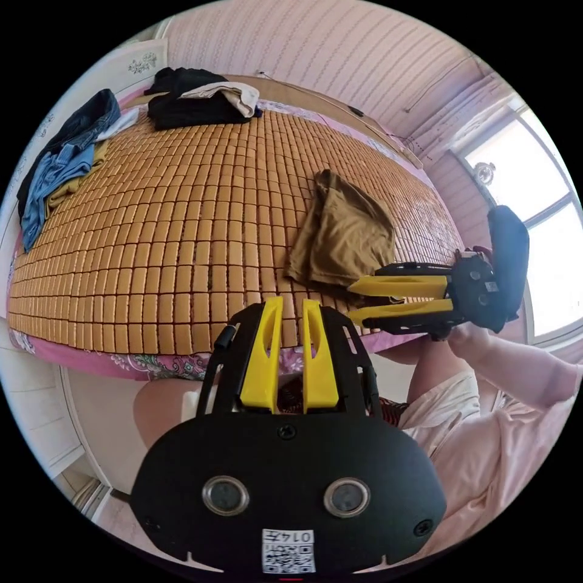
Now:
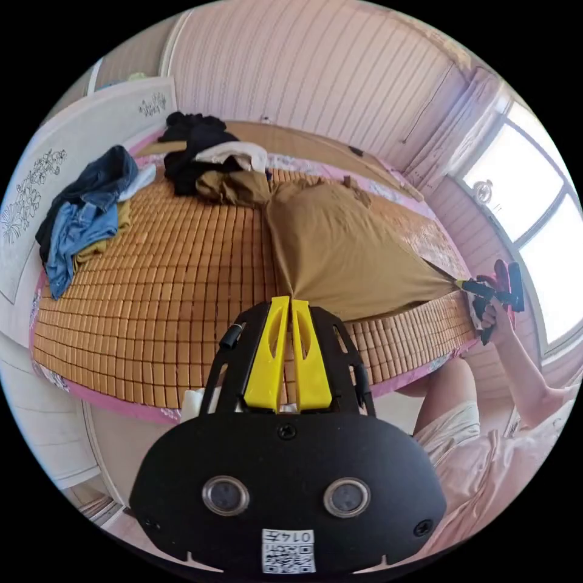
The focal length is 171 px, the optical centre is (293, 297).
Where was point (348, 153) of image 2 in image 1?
[347, 111]
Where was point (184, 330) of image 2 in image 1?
[142, 254]
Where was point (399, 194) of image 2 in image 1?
[398, 156]
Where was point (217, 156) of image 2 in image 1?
[205, 91]
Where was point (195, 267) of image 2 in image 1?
[166, 188]
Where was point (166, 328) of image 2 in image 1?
[124, 254]
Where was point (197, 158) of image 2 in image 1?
[182, 96]
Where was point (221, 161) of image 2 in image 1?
[209, 96]
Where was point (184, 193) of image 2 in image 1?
[166, 127]
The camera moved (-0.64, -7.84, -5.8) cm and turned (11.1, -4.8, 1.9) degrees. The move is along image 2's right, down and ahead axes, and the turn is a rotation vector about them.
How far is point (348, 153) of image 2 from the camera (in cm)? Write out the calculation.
Match in image 1: (347, 111)
Lens distortion: too large to triangulate
Depth: about 106.2 cm
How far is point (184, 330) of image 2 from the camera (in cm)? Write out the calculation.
Match in image 1: (142, 254)
Lens distortion: too large to triangulate
Depth: about 27.3 cm
